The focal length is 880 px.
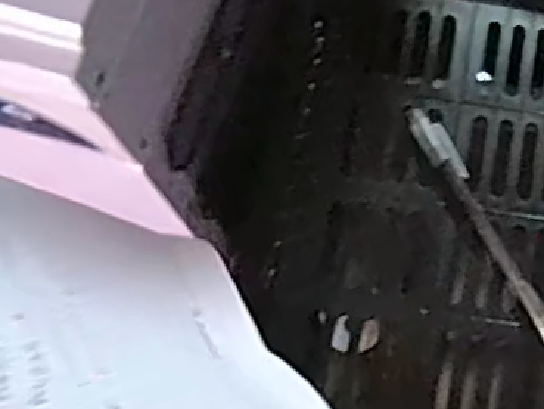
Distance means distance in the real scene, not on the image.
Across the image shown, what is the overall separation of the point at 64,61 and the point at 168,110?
0.128m

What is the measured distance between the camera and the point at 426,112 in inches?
18.33

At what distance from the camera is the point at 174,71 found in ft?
2.084

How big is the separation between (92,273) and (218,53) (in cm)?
40.7

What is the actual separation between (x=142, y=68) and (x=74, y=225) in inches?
11.09

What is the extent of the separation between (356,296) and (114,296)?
163mm

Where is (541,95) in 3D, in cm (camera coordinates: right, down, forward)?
(14.8, -6.1, 46.8)

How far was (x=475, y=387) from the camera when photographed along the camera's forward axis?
420mm

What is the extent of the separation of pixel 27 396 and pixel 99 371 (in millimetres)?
28

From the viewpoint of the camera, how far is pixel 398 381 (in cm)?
42.1

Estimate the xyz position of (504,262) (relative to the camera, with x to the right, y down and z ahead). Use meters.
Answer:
(0.118, 0.029, 0.435)

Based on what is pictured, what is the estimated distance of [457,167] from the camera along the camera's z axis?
453mm

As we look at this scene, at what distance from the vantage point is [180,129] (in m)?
0.661

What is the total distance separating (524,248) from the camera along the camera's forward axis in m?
0.439

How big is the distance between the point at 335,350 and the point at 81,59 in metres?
0.219

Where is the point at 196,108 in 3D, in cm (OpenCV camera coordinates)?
(-5.0, -7.0, 67.6)

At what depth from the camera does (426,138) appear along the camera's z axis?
0.460 metres

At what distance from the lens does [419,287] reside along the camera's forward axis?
0.436 metres
